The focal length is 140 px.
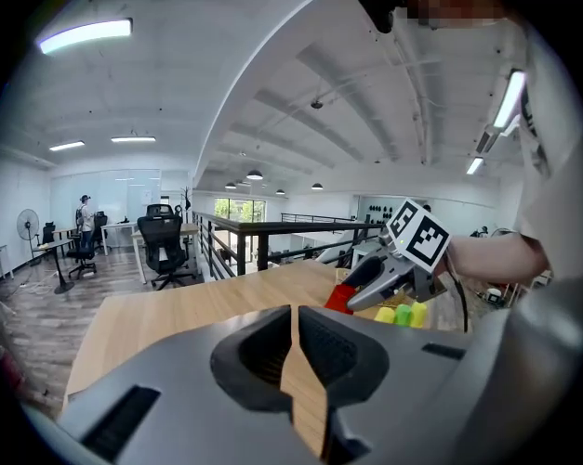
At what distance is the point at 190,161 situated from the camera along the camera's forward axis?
3.82 metres

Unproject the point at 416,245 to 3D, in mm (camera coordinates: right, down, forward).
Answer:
(159, 15, 144)

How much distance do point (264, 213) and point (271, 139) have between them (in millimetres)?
3578

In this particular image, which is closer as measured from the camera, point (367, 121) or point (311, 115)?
point (367, 121)

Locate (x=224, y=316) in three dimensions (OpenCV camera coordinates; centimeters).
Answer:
(-22.0, 27.7, 39.2)

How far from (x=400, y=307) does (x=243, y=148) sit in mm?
6038

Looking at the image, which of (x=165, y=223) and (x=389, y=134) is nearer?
(x=165, y=223)

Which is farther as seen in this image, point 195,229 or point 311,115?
point 311,115

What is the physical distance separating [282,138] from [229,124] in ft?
11.73

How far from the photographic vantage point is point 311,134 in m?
4.02

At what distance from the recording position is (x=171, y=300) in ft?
1.34

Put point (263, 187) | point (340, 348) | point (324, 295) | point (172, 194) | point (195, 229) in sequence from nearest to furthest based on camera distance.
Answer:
point (340, 348) < point (324, 295) < point (195, 229) < point (172, 194) < point (263, 187)

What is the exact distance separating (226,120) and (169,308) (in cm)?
193.7

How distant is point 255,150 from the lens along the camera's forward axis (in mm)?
5063

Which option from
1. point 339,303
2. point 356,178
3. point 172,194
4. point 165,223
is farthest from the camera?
point 356,178

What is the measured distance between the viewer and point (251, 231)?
0.82 metres

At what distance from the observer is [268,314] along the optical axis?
0.09 metres

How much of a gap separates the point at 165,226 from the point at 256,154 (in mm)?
5010

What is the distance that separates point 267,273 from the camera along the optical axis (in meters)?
0.77

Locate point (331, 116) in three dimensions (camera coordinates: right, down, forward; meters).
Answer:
(1.063, -3.130, 3.090)

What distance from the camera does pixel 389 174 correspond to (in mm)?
4804

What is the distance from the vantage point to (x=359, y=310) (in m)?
0.20

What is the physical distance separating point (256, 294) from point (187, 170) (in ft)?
17.65
